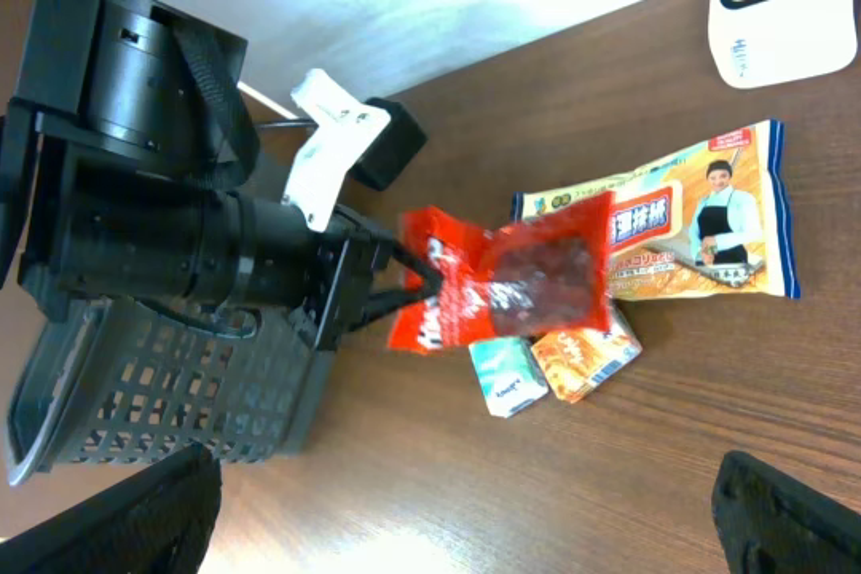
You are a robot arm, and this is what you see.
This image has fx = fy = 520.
To reach the red packet near 507,287, the hand has to go right.
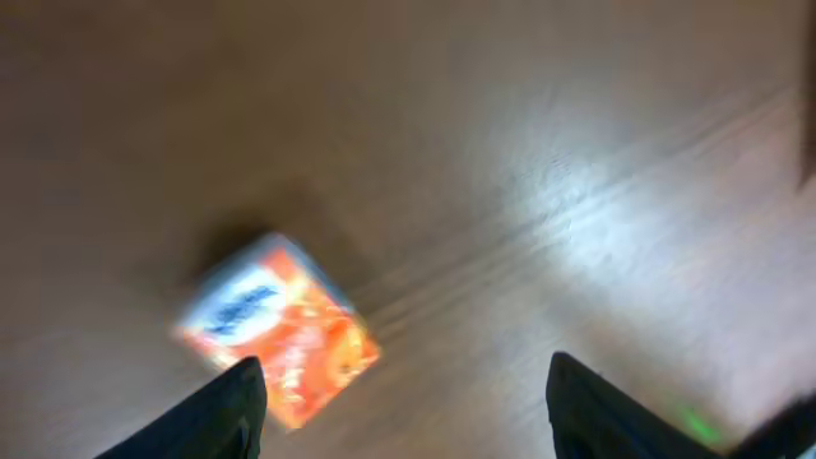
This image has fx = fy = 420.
To reach the orange box near 278,334, the hand has to go left.
